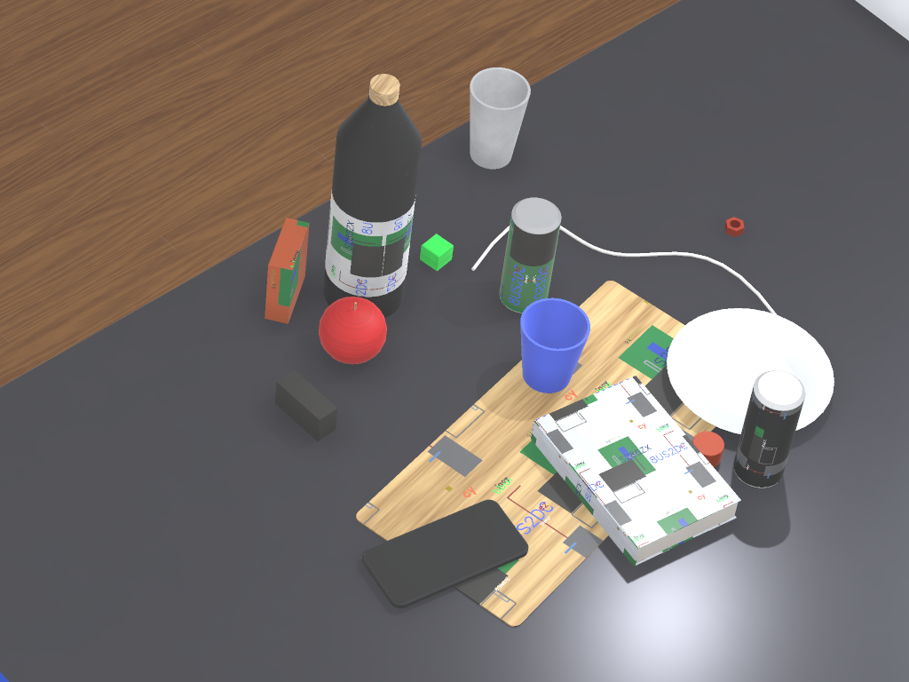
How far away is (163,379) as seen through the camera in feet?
10.126

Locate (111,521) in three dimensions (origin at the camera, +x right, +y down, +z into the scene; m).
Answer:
(-0.345, 0.182, 2.957)

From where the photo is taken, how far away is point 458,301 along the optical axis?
10.493 feet

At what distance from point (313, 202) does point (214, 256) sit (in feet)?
0.572

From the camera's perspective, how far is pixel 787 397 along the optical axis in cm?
297.2

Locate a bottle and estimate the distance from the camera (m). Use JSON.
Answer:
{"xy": [373, 200], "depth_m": 3.025}

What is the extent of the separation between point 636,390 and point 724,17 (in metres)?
0.643

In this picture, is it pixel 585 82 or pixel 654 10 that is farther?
pixel 654 10

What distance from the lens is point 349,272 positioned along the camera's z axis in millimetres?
3114

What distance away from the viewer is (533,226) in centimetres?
309.6

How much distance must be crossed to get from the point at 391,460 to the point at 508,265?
263mm

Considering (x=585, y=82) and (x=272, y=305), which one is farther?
(x=585, y=82)

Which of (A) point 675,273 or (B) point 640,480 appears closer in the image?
(B) point 640,480

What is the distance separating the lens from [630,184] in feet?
10.962

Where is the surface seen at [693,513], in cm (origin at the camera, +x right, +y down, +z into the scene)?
(24.3, 17.6, 299.3)

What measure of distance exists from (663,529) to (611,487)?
0.072 m

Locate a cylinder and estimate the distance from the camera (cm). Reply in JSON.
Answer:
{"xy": [709, 446], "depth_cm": 306.5}

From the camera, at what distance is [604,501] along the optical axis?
299.3 cm

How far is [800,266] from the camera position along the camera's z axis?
3.280m
